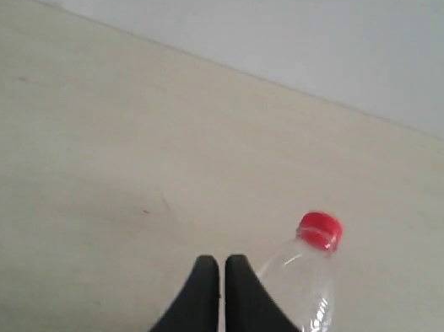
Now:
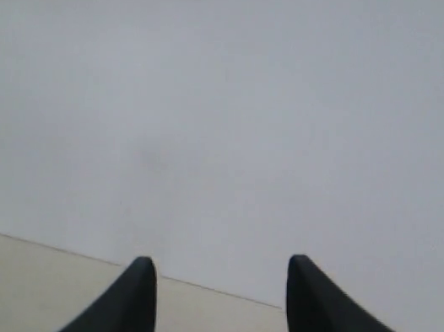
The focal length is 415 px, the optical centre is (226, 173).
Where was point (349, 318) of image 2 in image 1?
on the gripper
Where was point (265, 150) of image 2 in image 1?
out of view
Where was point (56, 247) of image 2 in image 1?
[166, 55]
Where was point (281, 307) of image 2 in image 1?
[381, 133]
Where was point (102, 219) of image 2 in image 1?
[221, 24]
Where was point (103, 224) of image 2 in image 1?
[220, 30]
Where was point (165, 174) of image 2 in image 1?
out of view
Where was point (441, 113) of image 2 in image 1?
out of view
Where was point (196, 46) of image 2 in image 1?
out of view
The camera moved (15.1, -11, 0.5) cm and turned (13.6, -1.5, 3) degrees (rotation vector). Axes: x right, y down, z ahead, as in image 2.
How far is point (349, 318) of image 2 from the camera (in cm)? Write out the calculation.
Same point in image 1: it moves with the camera, so can't triangulate
Estimated depth: about 8.3 cm
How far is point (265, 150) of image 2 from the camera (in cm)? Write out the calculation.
Same point in image 1: out of view, so can't triangulate
Estimated depth: about 45.9 cm
